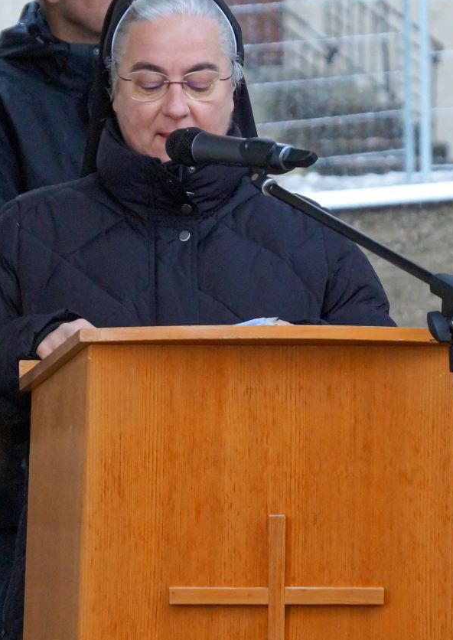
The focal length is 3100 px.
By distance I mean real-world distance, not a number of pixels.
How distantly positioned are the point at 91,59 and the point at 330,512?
3.32 metres

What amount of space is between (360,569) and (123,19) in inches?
68.0

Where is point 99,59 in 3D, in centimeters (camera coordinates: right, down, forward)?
(-22, -46, 546)

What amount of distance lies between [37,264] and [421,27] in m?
10.7

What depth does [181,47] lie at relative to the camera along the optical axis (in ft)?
17.0

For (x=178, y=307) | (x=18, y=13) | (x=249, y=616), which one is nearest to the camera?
(x=249, y=616)

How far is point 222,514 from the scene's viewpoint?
3.80 m

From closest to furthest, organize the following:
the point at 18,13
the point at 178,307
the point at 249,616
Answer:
the point at 249,616 → the point at 178,307 → the point at 18,13

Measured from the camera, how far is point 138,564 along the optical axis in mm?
3771

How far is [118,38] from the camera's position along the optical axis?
5310 mm

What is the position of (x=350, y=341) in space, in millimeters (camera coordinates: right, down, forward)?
(151, 27, 3789)

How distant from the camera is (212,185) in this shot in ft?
16.8

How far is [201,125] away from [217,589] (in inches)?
60.5

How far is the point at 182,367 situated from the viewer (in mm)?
3809

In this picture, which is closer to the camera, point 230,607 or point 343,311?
point 230,607

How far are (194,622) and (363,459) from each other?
0.30 metres

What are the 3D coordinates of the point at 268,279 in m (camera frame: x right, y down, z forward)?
(0.07, -0.07, 5.08)

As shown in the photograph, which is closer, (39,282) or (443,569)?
(443,569)

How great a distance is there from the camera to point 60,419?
413 centimetres

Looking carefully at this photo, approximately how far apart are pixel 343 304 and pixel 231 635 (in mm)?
1473

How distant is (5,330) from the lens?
4.84m

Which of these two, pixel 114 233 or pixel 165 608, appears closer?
pixel 165 608

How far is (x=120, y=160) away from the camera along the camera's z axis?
512cm
